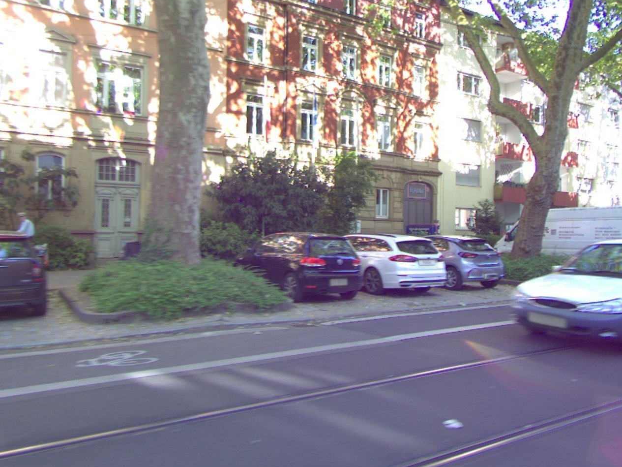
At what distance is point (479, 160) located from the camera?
105ft

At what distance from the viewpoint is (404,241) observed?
471 inches

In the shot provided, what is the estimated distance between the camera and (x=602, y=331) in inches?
264

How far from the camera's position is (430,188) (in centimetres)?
2972

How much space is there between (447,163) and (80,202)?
2137 cm

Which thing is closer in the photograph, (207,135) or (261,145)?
(261,145)

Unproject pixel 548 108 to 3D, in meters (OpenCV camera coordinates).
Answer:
(7.11, -3.60, 15.00)

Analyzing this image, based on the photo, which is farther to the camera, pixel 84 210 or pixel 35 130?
pixel 84 210

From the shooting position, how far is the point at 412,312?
9.47 metres

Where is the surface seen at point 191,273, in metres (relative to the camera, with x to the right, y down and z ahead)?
(-2.25, 0.73, 8.95)

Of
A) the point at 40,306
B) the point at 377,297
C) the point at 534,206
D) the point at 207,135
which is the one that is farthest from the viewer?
the point at 207,135

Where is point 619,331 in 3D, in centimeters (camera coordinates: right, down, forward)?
(395, 121, 654)

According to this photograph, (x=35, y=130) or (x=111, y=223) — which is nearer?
(x=35, y=130)

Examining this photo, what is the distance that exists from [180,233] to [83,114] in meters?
11.4

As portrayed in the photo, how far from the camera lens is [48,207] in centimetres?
1739

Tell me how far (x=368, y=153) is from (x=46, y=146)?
15.9 m

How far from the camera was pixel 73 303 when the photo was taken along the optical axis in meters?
8.15

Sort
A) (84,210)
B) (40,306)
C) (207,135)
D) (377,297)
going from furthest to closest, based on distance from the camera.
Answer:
(207,135)
(84,210)
(377,297)
(40,306)

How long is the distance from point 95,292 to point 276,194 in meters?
11.3

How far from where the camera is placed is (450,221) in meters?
30.6

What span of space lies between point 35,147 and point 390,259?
1366 centimetres

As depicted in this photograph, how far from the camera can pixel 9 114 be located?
1664cm

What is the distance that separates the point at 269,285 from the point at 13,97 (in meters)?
13.3
